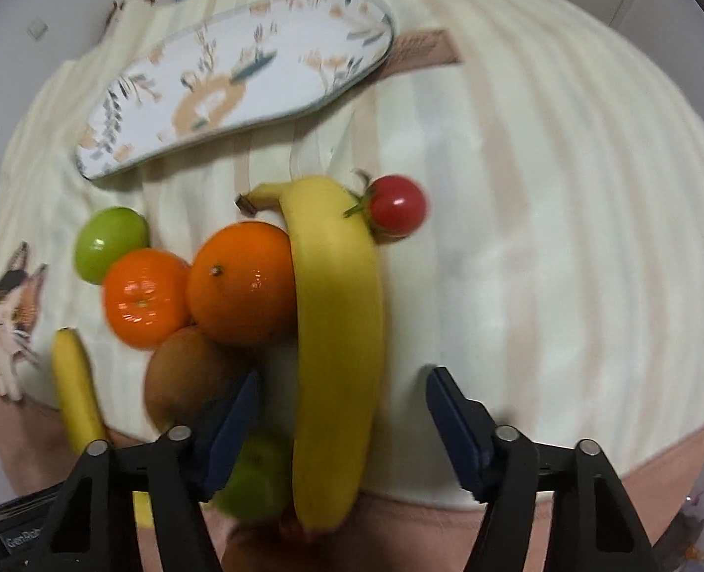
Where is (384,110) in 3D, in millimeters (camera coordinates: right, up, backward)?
(19, 100, -152)

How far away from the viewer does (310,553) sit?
11.9cm

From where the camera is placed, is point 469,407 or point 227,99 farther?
point 227,99

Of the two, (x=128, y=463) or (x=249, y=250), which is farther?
(x=249, y=250)

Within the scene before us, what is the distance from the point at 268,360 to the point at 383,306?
0.205ft

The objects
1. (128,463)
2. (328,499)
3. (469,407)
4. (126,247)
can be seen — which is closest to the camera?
(128,463)

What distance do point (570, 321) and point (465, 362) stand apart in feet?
0.180

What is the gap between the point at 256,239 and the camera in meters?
0.123

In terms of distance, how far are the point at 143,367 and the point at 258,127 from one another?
0.566 feet

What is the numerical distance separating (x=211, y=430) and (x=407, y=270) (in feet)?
0.322

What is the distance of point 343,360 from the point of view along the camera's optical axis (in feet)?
0.364

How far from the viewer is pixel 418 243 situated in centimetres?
13.1

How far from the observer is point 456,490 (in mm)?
112

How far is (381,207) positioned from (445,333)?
59 mm

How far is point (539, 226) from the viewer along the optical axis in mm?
121

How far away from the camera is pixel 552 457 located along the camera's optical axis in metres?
0.065

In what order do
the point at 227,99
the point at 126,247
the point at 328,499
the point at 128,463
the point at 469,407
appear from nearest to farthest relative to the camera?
the point at 128,463
the point at 469,407
the point at 328,499
the point at 126,247
the point at 227,99

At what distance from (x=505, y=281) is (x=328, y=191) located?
8.6 cm

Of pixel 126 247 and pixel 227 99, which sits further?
pixel 227 99

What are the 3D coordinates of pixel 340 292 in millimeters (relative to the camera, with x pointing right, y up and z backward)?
(-4, -3, -113)

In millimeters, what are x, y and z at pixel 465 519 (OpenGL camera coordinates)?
(57, -113, -109)

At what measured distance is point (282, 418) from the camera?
0.455 feet

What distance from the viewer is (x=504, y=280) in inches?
4.75
